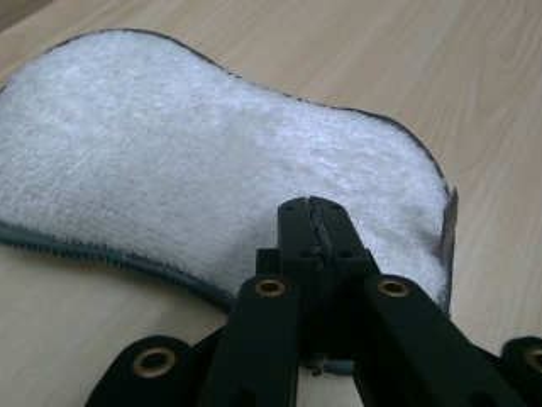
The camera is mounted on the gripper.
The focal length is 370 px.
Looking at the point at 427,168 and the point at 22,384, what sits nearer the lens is the point at 22,384.
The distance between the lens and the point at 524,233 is 157 mm.
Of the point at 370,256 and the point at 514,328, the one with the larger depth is the point at 514,328.
